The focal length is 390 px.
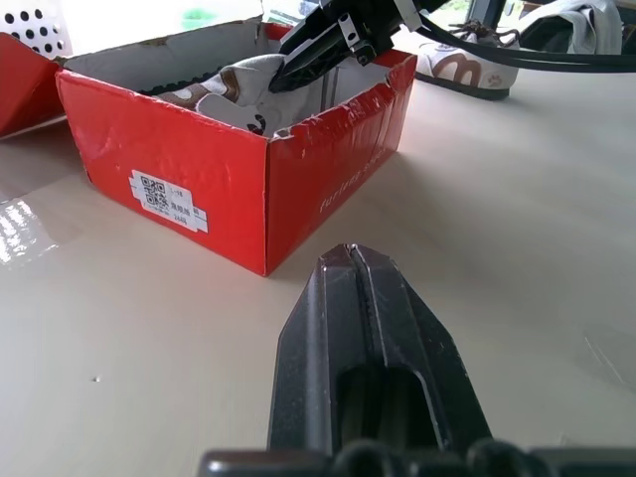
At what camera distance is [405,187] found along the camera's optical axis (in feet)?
0.903

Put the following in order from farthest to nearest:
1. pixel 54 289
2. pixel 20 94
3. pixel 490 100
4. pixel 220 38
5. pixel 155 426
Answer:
pixel 490 100 > pixel 220 38 > pixel 20 94 > pixel 54 289 > pixel 155 426

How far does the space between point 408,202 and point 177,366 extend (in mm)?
175

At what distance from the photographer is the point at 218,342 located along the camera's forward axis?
0.165m

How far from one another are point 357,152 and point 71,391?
0.582 feet

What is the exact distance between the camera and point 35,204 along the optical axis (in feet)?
0.742

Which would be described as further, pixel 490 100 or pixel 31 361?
pixel 490 100

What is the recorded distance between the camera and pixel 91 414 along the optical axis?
137mm

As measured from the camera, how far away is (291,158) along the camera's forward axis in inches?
6.63

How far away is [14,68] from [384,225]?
0.747 feet

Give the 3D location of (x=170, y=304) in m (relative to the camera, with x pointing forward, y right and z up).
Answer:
(0.179, -0.068, -0.030)

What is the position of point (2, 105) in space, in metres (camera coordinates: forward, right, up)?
(0.238, -0.195, 0.083)

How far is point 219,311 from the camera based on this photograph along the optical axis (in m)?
0.179

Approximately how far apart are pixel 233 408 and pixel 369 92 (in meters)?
0.168

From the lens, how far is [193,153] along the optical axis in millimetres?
175

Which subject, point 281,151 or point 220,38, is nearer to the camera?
point 281,151

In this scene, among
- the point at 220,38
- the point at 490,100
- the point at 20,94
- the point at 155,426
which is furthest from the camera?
the point at 490,100

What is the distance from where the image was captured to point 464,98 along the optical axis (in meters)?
0.431

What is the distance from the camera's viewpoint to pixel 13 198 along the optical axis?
0.753 feet

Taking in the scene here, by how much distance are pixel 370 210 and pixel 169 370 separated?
0.152m

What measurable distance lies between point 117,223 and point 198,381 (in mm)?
115

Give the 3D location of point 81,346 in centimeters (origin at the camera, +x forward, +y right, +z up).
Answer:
(15.8, -9.6, -4.3)

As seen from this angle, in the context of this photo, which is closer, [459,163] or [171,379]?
[171,379]
